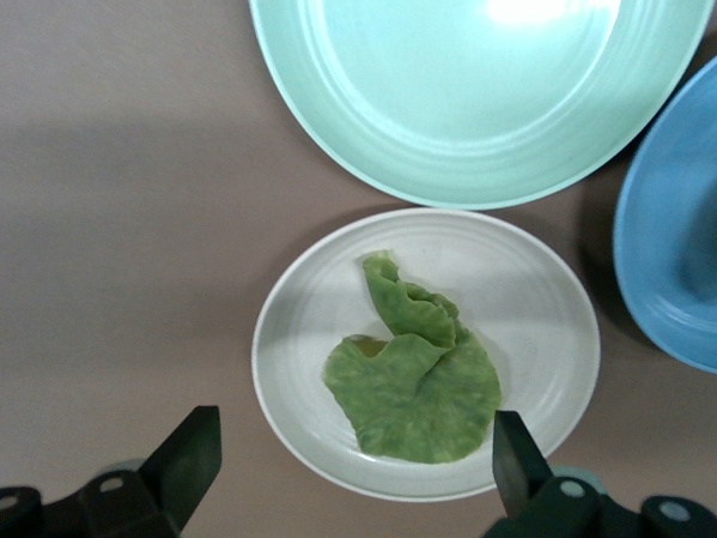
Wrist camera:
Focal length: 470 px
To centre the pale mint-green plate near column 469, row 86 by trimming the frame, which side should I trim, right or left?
left
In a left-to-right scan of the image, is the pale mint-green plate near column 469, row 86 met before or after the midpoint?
after
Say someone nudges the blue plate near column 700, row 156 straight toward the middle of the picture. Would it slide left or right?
left
